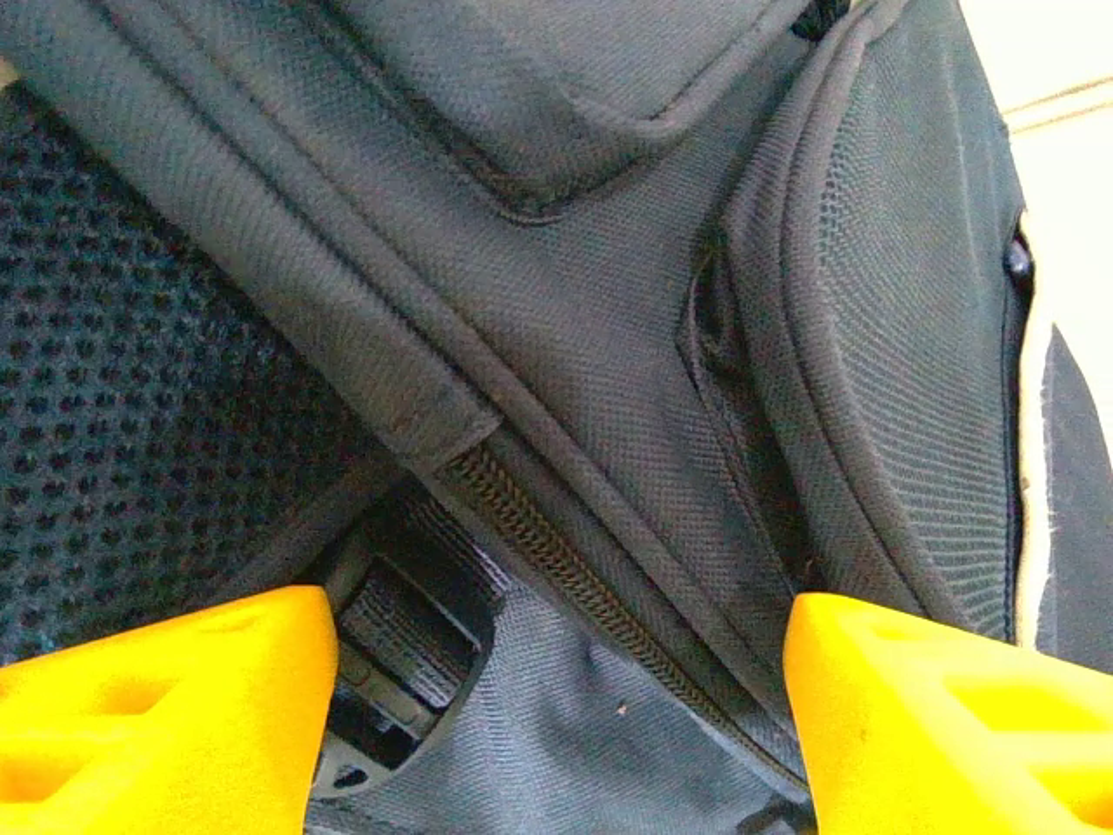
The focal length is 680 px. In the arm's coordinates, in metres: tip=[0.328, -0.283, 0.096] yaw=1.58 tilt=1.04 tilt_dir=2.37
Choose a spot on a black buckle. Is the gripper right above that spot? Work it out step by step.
Black buckle: at (409, 635)
Spot straight below the gripper: (561, 626)
Offset right in the image ≈ -0.011 m
Offset up in the image ≈ -0.002 m
Image right, in the arm's axes = (cos(yaw), sin(yaw)) = (cos(1.58), sin(1.58)) = (-0.009, 1.000)
Image up, in the arm's axes = (-sin(yaw), cos(yaw)) = (-1.000, -0.009)
Move = offset right · image right + offset up · image up = -0.011 · (-0.009, 1.000) + (-0.002) · (-1.000, -0.009) = (0.002, -0.011) m
Goal = tip + move = (0.328, -0.283) + (0.002, -0.011) = (0.330, -0.294) m
Length of the move = √(0.002² + (-0.011)²) = 0.011 m
Lined up (within 0.02 m)? 0.011 < 0.02, so yes
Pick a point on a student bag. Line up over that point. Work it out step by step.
Student bag: at (574, 296)
Spot straight below the gripper: (561, 626)
Offset right in the image ≈ -0.004 m
Offset up in the image ≈ 0.046 m
Image right, in the arm's axes = (cos(yaw), sin(yaw)) = (cos(1.58), sin(1.58)) = (-0.009, 1.000)
Image up, in the arm's axes = (-sin(yaw), cos(yaw)) = (-1.000, -0.009)
Move = offset right · image right + offset up · image up = -0.004 · (-0.009, 1.000) + 0.046 · (-1.000, -0.009) = (-0.046, -0.004) m
Goal = tip + move = (0.328, -0.283) + (-0.046, -0.004) = (0.282, -0.287) m
Length of the move = √((-0.046)² + (-0.004)²) = 0.046 m
Lined up to begin with (within 0.02 m)? 0.046 ≥ 0.02, so no
